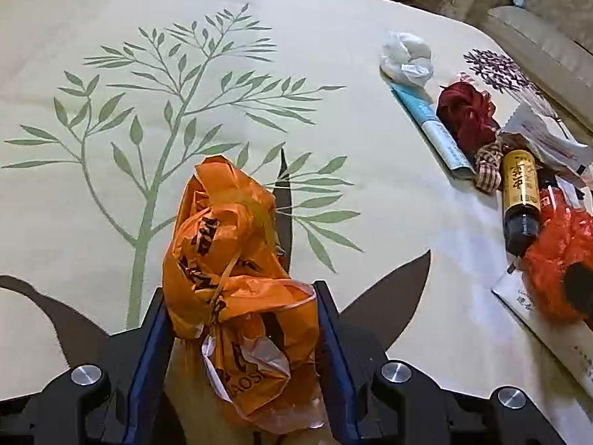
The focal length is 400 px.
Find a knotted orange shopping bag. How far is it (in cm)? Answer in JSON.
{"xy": [229, 292], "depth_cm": 9.6}
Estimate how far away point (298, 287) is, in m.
0.098
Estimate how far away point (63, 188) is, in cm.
17.3
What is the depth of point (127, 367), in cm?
7.9
